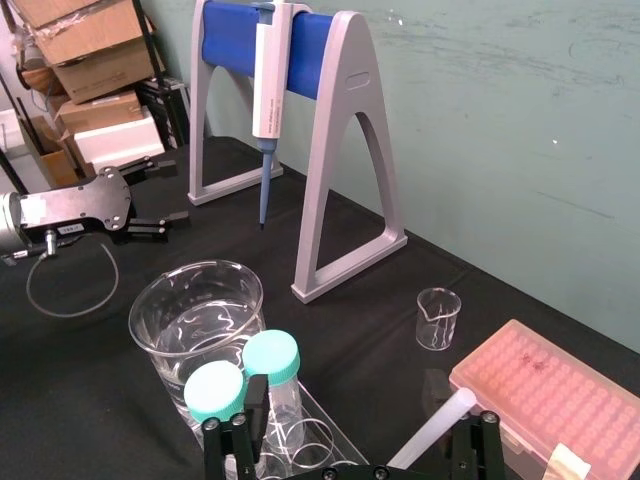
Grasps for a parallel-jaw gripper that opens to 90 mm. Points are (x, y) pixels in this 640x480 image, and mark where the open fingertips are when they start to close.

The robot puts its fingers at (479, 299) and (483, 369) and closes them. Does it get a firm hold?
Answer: No

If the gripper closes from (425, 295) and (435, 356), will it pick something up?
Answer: Yes

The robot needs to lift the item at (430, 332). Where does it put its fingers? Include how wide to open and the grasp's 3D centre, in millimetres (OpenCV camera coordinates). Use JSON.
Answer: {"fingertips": [[403, 317], [467, 331]], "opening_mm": 61, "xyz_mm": [107, 75, 378]}

